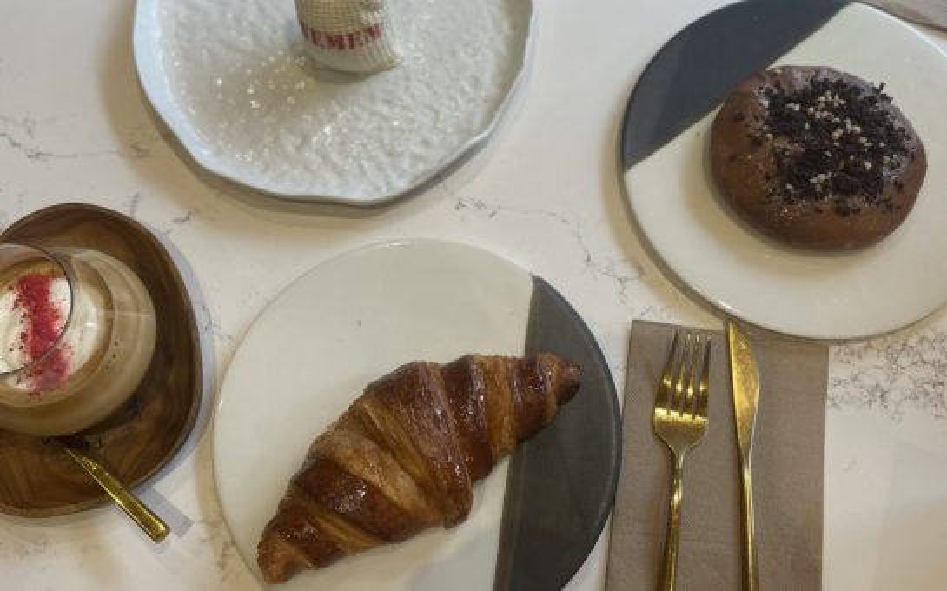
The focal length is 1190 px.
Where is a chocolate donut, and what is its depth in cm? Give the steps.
Position in the image: (815, 159)
Edges: (715, 124), (916, 192)
Apparent size = sqrt((916 - 715)^2 + (192 - 124)^2) = 212 px
Actual size: about 10.4 cm
Depth = focal length * actual size / apparent size = 1190 * 10.4 / 212 = 58.4 cm
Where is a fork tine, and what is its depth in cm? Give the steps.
Position in the image: (692, 374)
Edges: (688, 414), (697, 332)
Apparent size = sqrt((697 - 688)^2 + (414 - 332)^2) = 82 px
Actual size: about 3.9 cm
Depth = focal length * actual size / apparent size = 1190 * 3.9 / 82 = 56.6 cm
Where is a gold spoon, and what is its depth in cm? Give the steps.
Position in the image: (120, 496)
Edges: (63, 445), (165, 536)
Apparent size = sqrt((165 - 63)^2 + (536 - 445)^2) = 137 px
Actual size: about 6.0 cm
Depth = focal length * actual size / apparent size = 1190 * 6.0 / 137 = 52.1 cm
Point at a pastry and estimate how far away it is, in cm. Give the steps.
Position in the image: (410, 456)
Edges: (258, 557), (560, 358)
Apparent size = sqrt((560 - 258)^2 + (557 - 358)^2) = 362 px
Actual size: about 15.5 cm
Depth = focal length * actual size / apparent size = 1190 * 15.5 / 362 = 51.0 cm
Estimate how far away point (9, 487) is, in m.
0.543
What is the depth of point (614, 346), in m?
0.584
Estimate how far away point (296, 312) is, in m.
0.573
